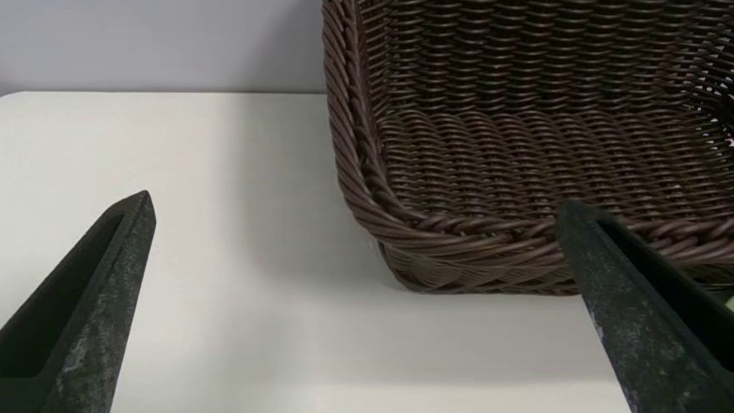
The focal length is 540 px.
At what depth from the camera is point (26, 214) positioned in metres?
0.298

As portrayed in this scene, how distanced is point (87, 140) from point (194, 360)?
6.92 inches

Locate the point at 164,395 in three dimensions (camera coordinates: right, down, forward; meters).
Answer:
(-0.095, 0.089, 0.243)

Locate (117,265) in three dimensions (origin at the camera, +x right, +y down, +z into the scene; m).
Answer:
(-0.044, 0.010, 0.092)

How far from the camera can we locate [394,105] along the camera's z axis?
1.194ft

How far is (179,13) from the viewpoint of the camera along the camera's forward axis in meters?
0.330

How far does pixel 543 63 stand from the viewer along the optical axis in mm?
353

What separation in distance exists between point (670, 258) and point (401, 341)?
12.6cm

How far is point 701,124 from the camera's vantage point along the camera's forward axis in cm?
38.0

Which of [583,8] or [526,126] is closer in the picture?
[583,8]

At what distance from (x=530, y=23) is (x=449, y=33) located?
47 millimetres

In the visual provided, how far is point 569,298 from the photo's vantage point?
301 millimetres

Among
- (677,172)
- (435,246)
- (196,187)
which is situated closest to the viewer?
(435,246)

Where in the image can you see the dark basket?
[574, 92]

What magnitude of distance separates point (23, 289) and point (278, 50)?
212 mm

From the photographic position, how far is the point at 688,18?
343mm

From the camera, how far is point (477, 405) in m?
0.258
